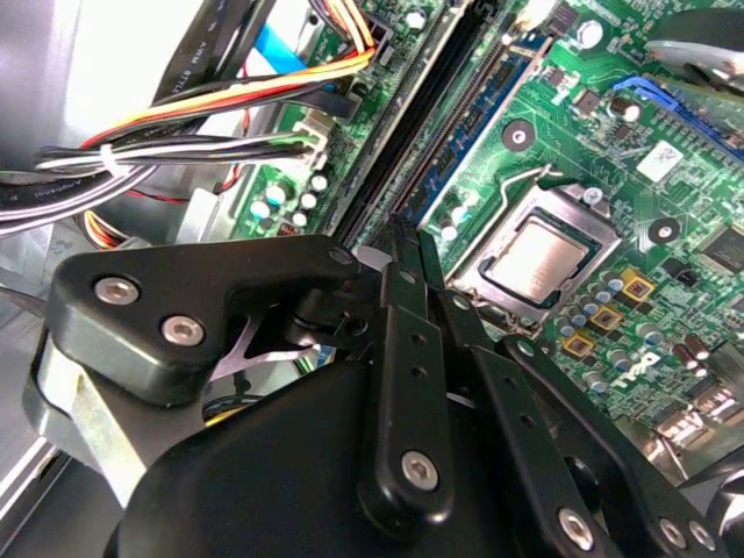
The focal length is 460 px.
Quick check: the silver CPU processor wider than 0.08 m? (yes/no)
no

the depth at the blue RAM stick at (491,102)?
approx. 0.165 m

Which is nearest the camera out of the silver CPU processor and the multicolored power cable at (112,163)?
the multicolored power cable

